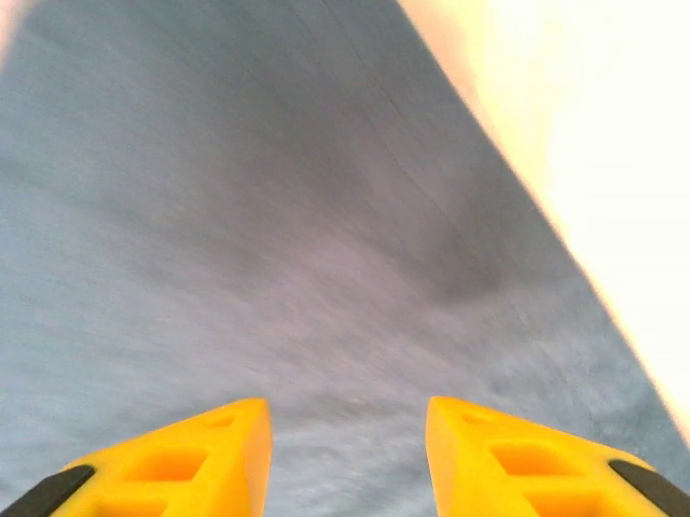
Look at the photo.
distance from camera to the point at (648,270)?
0.101 metres

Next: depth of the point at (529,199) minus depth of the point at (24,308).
-0.036 metres

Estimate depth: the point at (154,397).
0.144 metres

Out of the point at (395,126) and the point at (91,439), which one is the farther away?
The point at (91,439)

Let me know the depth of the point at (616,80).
0.084 metres

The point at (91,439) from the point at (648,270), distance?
0.190 metres

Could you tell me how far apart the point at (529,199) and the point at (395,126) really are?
0.035 metres

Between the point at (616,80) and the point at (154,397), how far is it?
0.157 metres

